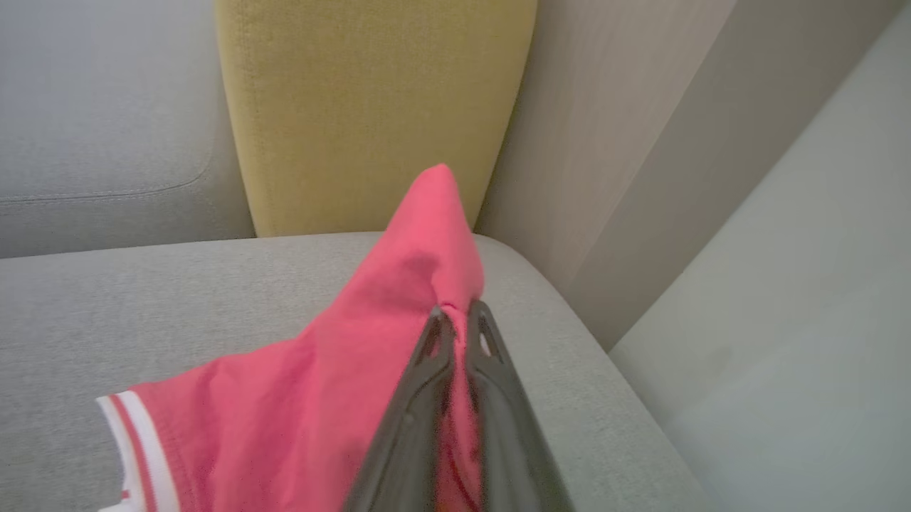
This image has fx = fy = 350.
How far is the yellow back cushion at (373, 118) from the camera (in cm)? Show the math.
Actual size ≈ 29.9 cm
Endpoints: (230, 118), (509, 118)
Size in the image = 509 − 230 = 279 px
Distance = focal length × actual size ÷ size in the image = 350 × 29.9 ÷ 279 = 37.5 cm
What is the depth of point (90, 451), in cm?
16.4
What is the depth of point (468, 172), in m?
0.447
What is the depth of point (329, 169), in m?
0.375
